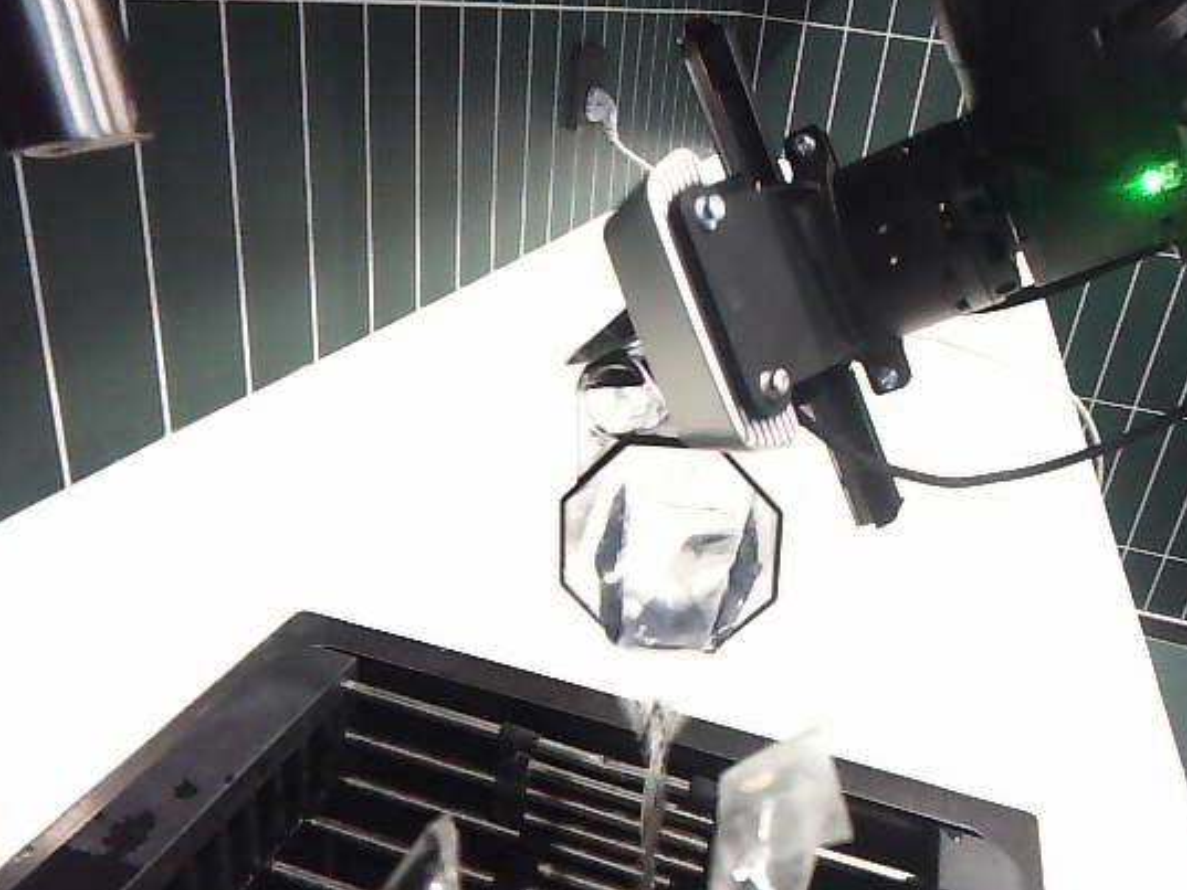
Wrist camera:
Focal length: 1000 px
1. Seen from the camera, does the mug appear closer or farther than the rack @ <505, 860>?
Closer
2. Take the mug as the reference point: in the frame, is the rack @ <505, 860> up or down from it?
Down
3. Is the mug wider than 0.2m across? True or false?
False
